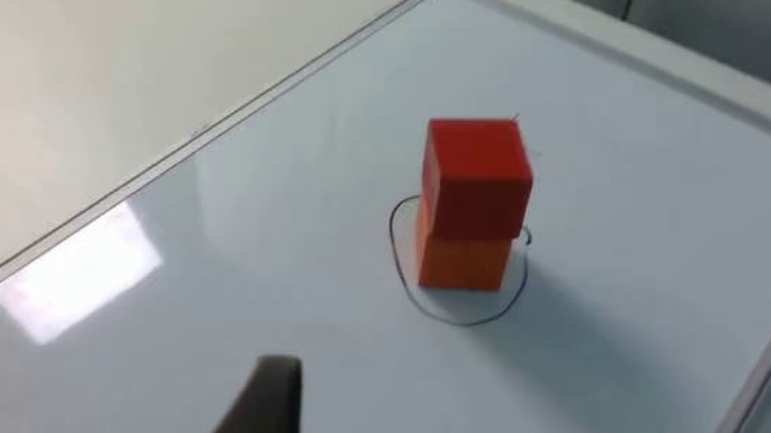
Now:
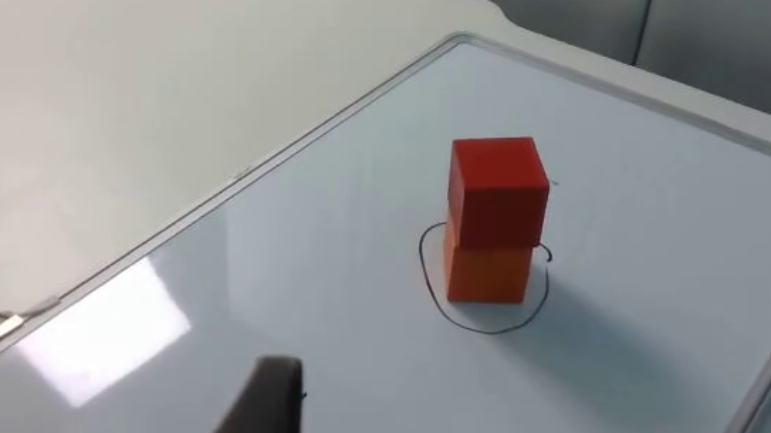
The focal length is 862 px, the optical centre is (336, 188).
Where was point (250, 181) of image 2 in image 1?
[210, 140]
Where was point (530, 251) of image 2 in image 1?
[509, 243]
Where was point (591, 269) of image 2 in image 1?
[571, 254]
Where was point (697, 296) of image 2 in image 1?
[681, 288]
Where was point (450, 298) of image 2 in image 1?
[421, 284]
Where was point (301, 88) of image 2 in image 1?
[269, 34]
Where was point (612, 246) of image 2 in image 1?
[594, 229]
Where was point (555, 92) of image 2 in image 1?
[541, 50]
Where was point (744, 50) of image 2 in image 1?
[743, 10]
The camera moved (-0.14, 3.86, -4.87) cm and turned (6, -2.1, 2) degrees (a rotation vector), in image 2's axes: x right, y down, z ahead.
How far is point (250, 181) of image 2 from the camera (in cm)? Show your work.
In image 1: (210, 140)
Lens distortion: small
With the camera's turn undone = (210, 140) rotated by (-6, 2.1, -2) degrees = (242, 234)
Parallax in y = 234 - 181 = 53 px
Pixels from centre = 234 - 188 = 46 px
Depth = (focal length * move down - pixels from centre * move ahead) / parallax = (862 * 3.86 - 46 * (-4.87)) / 53 = (3327.32 - (-224.02)) / 53 = 3551.34 / 53 = 67.0 cm
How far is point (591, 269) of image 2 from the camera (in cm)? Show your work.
In image 1: (571, 254)
Lens distortion: small
With the camera's turn undone = (571, 254) rotated by (-6, 2.1, -2) degrees = (613, 338)
Parallax in y = 338 - 269 = 69 px
Pixels from centre = 338 - 188 = 150 px
Depth = (focal length * move down - pixels from centre * move ahead) / parallax = (862 * 3.86 - 150 * (-4.87)) / 69 = (3327.32 - (-730.5)) / 69 = 4057.82 / 69 = 58.8 cm
